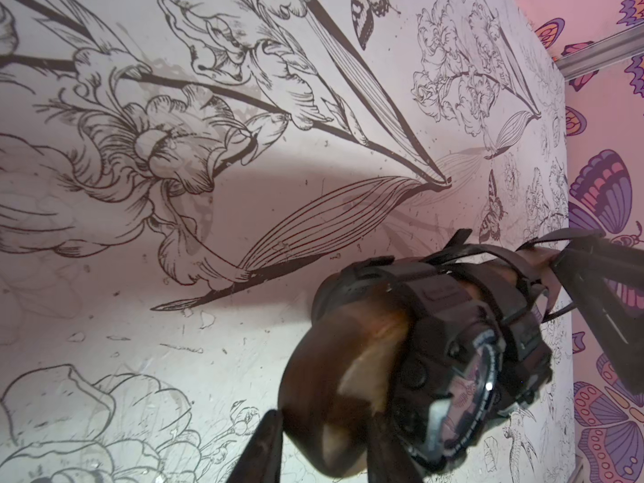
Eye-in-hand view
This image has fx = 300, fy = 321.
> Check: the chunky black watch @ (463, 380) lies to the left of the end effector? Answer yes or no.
No.
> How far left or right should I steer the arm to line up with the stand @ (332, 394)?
My estimate is 0.1 cm to the right.
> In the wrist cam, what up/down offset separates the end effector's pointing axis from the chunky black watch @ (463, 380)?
Move 1.3 cm up.
